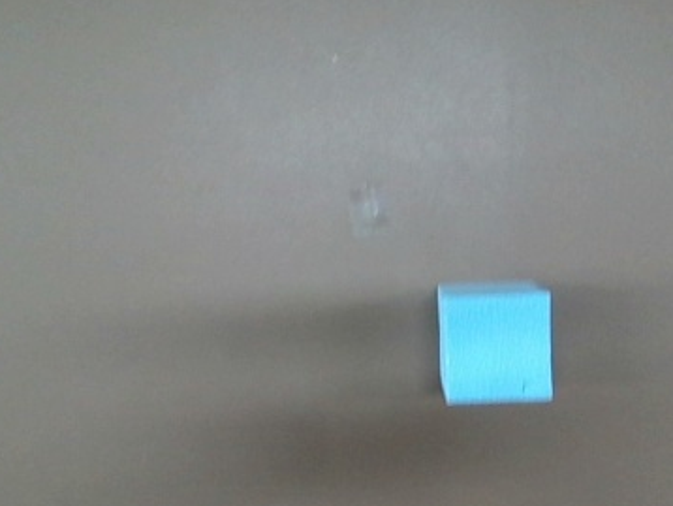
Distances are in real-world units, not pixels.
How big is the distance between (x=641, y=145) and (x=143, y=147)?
31.0cm

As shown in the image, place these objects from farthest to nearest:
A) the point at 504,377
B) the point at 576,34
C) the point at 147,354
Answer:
1. the point at 147,354
2. the point at 576,34
3. the point at 504,377

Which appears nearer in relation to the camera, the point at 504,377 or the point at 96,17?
the point at 504,377

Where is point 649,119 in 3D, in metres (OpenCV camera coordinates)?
(0.193, -0.082, 0.445)

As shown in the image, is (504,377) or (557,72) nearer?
(504,377)

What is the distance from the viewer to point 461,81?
0.451 metres

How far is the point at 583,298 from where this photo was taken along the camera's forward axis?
0.457 meters

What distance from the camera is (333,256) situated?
46.6 centimetres

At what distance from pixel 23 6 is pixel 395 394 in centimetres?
33.5

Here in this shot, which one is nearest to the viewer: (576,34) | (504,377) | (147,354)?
(504,377)

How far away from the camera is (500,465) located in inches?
18.46

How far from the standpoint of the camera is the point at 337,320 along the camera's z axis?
469 mm

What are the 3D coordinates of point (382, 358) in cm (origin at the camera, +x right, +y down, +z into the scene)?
(3.0, 6.9, 46.9)

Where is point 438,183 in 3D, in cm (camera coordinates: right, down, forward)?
(6.4, -4.3, 45.7)

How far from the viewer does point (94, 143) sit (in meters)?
0.470

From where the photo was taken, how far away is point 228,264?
0.470 meters

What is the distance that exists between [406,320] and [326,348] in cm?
5.5

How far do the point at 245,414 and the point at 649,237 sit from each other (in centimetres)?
28.3

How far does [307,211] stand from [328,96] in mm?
72

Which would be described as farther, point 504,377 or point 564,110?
point 564,110

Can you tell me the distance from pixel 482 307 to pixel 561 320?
0.081 meters

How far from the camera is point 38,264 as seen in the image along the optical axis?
47.9 cm

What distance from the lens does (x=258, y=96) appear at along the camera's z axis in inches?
18.14
